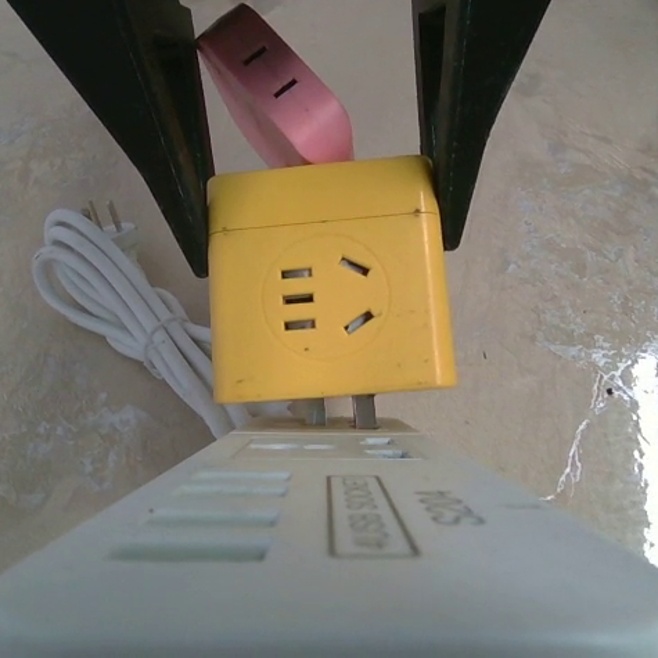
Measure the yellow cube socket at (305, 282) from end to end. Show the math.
True size ≈ 5.7 cm
Opposite edges: (211, 291), (444, 270)
Apparent size = √((444 − 211)² + (291 − 270)²) = 234 px
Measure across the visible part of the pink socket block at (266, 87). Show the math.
True size ≈ 4.8 cm
Opposite edges: (215, 23), (326, 161)
Apparent size = √((326 − 215)² + (161 − 23)²) = 177 px
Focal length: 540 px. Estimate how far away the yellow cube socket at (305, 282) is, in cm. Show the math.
Depth = focal length × true size / apparent size = 540 × 5.7 / 234 = 13.2 cm
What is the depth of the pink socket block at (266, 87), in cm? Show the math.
Depth = focal length × true size / apparent size = 540 × 4.8 / 177 = 14.6 cm
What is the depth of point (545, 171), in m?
0.301
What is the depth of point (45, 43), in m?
0.102
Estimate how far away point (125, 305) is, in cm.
26.3
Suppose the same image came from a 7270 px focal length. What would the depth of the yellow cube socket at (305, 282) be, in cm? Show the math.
Depth = focal length × true size / apparent size = 7270 × 5.7 / 234 = 177.1 cm
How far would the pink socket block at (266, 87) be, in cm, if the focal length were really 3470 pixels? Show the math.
Depth = focal length × true size / apparent size = 3470 × 4.8 / 177 = 94.1 cm
